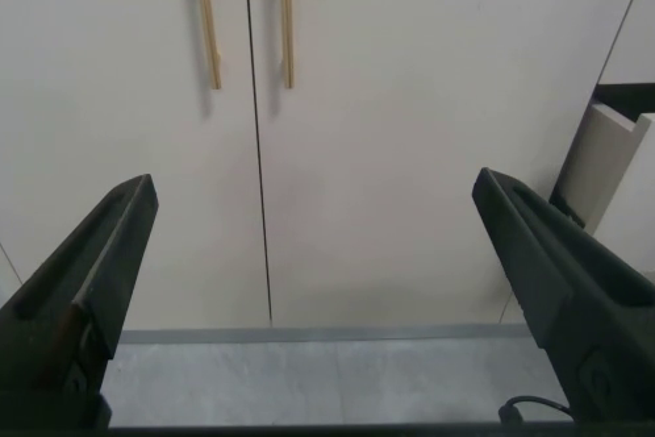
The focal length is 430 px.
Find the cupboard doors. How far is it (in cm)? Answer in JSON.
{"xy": [393, 161], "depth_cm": 55.0}
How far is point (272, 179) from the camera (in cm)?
56.0
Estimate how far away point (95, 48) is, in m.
0.452
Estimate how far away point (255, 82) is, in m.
0.482
